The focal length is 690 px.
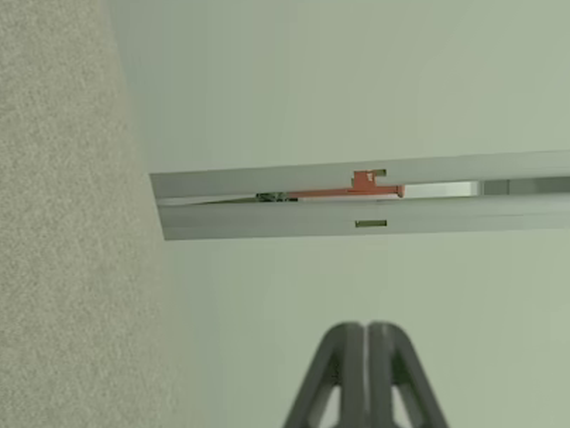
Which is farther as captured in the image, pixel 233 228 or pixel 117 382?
pixel 233 228

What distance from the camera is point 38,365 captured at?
0.894 feet

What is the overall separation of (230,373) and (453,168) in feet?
1.224

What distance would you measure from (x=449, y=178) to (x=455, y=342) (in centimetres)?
20.4

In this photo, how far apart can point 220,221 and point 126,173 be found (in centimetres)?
40.6

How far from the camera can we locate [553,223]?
29.09 inches

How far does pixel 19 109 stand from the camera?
281 millimetres

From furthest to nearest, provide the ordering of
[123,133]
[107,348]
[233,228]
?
[233,228] > [123,133] > [107,348]

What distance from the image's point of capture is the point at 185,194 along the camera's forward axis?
78.9cm

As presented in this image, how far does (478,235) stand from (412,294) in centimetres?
10.3

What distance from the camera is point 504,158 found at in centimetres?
72.5

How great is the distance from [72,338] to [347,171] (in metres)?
0.488

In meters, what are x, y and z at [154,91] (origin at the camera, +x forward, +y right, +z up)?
(0.745, -0.131, 0.123)

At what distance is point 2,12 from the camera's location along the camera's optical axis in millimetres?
277

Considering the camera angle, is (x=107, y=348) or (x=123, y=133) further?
(x=123, y=133)

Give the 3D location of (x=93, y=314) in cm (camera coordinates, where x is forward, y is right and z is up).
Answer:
(32.5, -8.8, -4.7)

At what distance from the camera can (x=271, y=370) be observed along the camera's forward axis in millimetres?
851

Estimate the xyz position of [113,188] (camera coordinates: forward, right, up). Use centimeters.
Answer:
(36.7, -8.7, 1.2)

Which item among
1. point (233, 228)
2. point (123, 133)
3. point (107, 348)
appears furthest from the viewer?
point (233, 228)

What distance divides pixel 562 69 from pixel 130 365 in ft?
1.730

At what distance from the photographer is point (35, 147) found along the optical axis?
0.291 meters

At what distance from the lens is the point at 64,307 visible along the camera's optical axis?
0.978 feet
